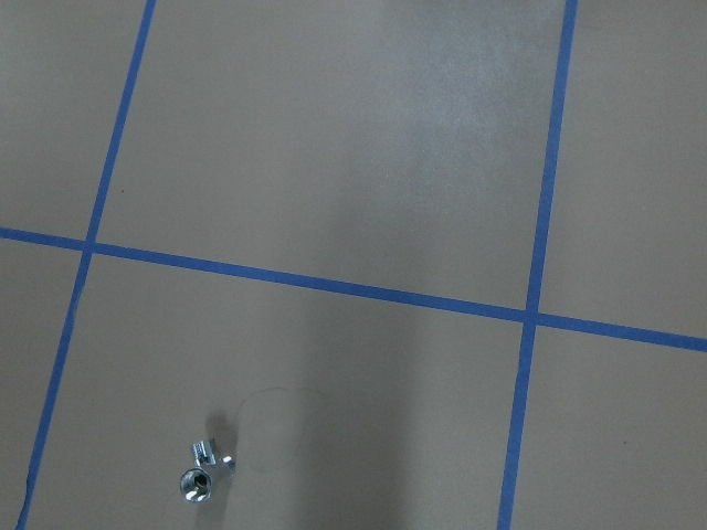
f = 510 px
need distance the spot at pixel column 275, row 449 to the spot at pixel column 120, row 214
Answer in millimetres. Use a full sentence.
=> The spot at pixel column 120, row 214 lies at a distance from the spot at pixel column 275, row 449 of about 258 millimetres.
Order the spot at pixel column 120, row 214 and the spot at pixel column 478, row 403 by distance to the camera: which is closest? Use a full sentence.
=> Depth-wise, of the spot at pixel column 120, row 214 and the spot at pixel column 478, row 403, the nearer is the spot at pixel column 478, row 403.
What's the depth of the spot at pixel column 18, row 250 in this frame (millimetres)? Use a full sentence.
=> The spot at pixel column 18, row 250 is at a depth of 485 millimetres.
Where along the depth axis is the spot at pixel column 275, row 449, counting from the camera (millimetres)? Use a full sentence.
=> The range from the camera to the spot at pixel column 275, row 449 is 425 millimetres.
